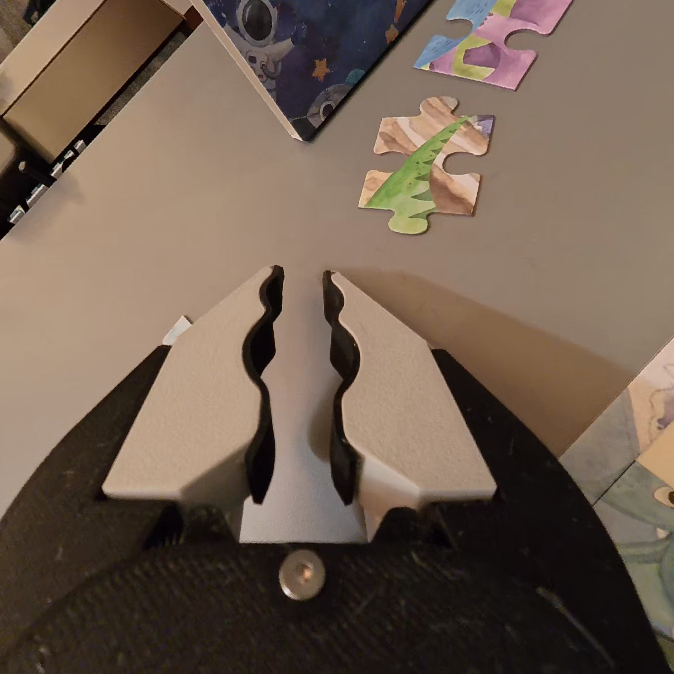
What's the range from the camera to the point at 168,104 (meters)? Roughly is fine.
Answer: about 0.22 meters
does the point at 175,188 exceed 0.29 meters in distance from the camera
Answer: no
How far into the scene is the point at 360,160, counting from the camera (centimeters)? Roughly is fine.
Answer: about 17 centimeters
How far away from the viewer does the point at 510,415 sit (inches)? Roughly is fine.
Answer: about 3 inches
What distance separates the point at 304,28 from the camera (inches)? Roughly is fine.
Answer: about 6 inches
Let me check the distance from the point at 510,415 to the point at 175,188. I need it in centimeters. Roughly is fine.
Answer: about 20 centimeters
